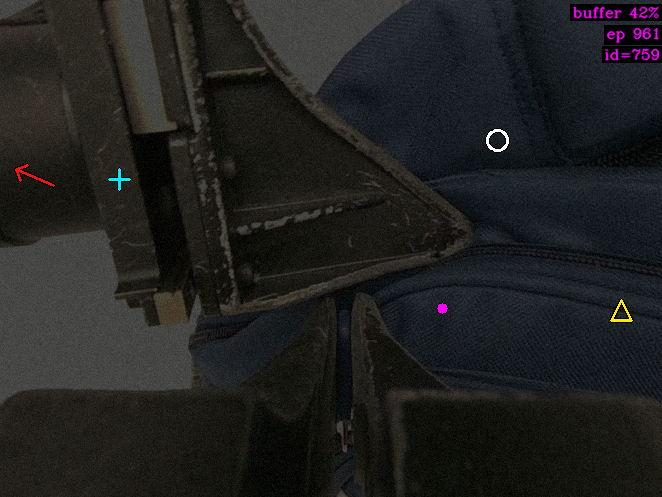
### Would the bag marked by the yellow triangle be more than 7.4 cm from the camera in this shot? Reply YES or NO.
YES

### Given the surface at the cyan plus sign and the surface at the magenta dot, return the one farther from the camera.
The surface at the magenta dot

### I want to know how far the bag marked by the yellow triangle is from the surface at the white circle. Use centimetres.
5.7 cm

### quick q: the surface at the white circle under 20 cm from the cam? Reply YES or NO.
YES

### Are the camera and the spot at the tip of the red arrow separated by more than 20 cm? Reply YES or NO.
NO

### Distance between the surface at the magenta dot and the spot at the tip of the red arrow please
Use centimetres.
12.0 cm

